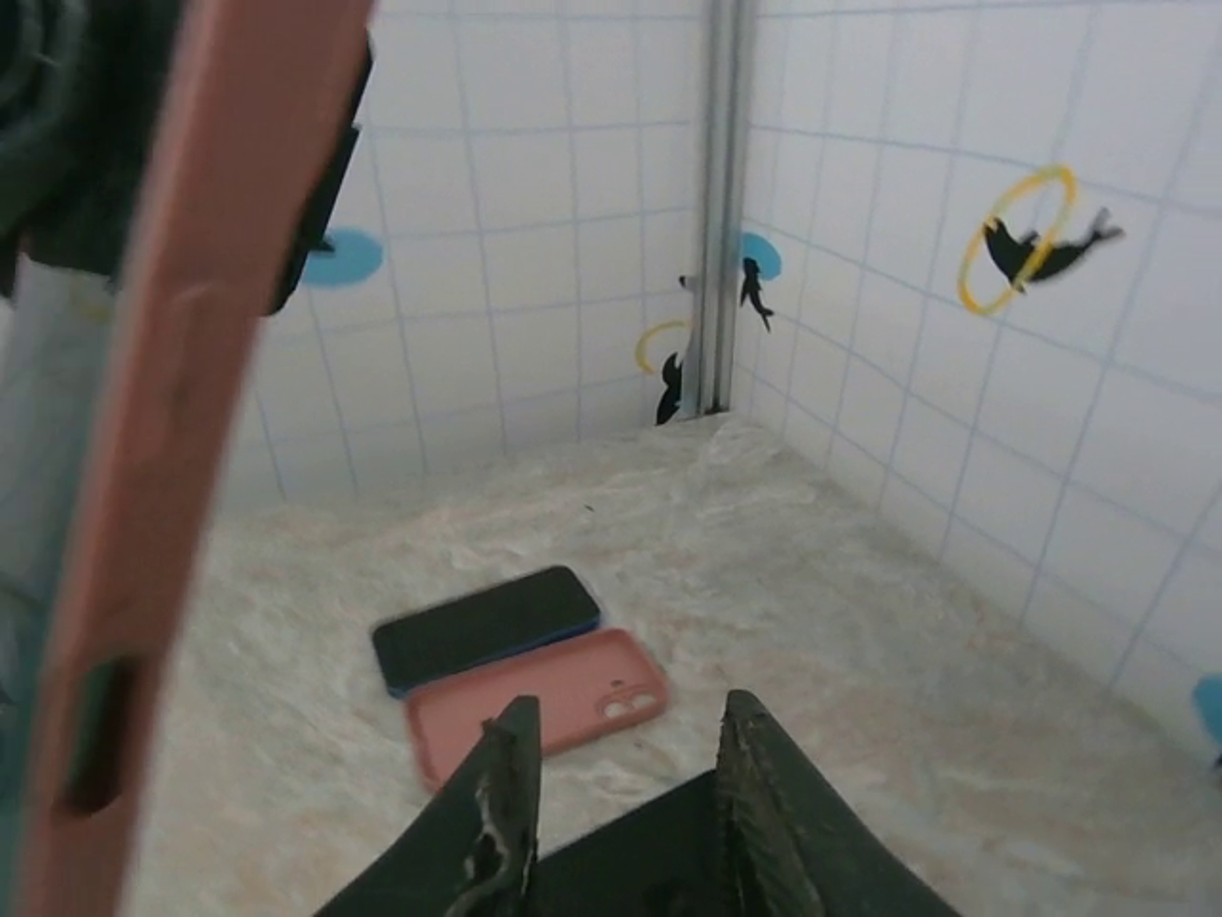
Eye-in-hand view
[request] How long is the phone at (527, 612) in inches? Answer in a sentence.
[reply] A ruler laid along the phone at (527, 612) would read about 5.7 inches.
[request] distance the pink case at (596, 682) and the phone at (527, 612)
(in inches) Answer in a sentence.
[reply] The distance from the pink case at (596, 682) to the phone at (527, 612) is 3.0 inches.
